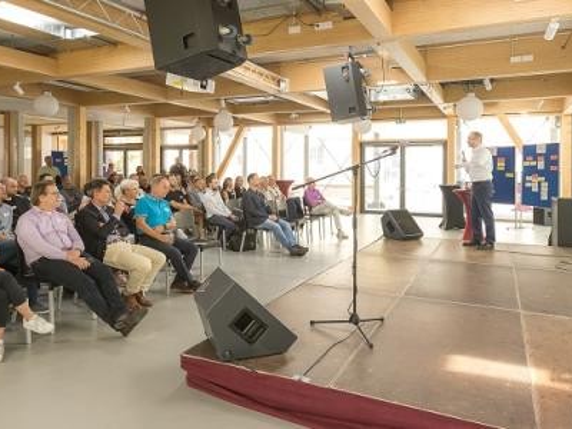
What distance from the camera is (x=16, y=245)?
393cm

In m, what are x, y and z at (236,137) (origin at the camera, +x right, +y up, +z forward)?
(-1.35, 2.07, 14.31)

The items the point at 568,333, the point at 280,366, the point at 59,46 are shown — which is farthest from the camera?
the point at 59,46

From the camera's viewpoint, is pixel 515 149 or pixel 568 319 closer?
pixel 568 319

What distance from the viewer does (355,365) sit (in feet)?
8.65

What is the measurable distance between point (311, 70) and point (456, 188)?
336cm

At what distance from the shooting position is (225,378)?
262cm

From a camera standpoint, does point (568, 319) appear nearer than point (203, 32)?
No

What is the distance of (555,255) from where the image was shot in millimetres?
5910

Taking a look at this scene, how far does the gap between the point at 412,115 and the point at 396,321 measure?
9434mm

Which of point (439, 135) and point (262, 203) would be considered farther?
point (439, 135)

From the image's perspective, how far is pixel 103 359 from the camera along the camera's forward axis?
312cm

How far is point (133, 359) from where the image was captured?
10.3ft

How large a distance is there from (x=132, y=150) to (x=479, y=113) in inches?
442

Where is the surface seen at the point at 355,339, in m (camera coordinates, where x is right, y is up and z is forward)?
(0.39, -0.71, 3.03)

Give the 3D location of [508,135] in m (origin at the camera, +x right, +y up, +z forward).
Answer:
(4.99, 1.79, 12.22)

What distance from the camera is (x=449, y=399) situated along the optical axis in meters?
2.27

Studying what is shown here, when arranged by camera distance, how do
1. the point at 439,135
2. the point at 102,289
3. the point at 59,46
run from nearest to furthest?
1. the point at 102,289
2. the point at 59,46
3. the point at 439,135

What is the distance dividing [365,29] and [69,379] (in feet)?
12.4

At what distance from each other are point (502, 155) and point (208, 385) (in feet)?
31.6

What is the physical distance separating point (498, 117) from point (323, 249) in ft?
20.8

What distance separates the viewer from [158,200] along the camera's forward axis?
4.98 metres

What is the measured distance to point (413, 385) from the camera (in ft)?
7.91
